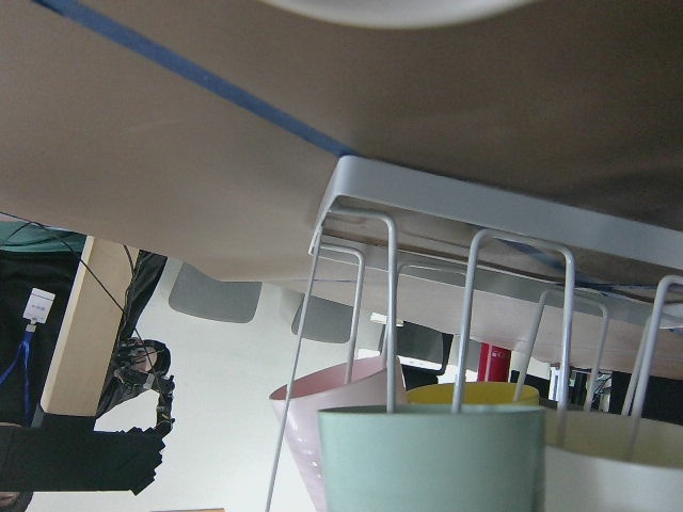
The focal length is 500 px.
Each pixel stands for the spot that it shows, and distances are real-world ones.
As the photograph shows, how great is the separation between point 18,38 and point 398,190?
0.119 meters

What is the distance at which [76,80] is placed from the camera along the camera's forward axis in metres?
0.154

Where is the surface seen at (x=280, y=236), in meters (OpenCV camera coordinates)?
(-0.041, -0.015, 0.326)

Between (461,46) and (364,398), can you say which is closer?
(461,46)

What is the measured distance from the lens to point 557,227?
0.576 ft

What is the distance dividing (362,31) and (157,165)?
5.84 inches

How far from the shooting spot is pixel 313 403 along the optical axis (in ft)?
0.804

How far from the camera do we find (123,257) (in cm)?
109.0

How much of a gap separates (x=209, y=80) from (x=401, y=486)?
124 millimetres

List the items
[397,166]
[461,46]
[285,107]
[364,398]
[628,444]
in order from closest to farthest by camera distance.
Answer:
[461,46], [285,107], [397,166], [628,444], [364,398]

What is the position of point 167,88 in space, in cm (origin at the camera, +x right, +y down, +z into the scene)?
(-5.2, -5.1, 14.8)

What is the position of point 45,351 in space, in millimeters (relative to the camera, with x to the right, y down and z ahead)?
(-783, 245, 1308)

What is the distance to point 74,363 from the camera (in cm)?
102.9

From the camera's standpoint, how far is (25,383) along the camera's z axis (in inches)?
50.44

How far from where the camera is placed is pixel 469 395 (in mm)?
301

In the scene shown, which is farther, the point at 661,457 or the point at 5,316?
the point at 5,316

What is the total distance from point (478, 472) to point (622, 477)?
0.054m

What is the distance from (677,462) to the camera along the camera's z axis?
194 millimetres

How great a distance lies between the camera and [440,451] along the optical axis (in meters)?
0.133

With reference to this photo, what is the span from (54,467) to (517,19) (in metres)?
1.188

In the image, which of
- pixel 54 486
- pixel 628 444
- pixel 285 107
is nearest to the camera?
pixel 285 107

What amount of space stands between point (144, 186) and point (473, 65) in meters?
0.206

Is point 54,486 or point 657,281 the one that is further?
point 54,486
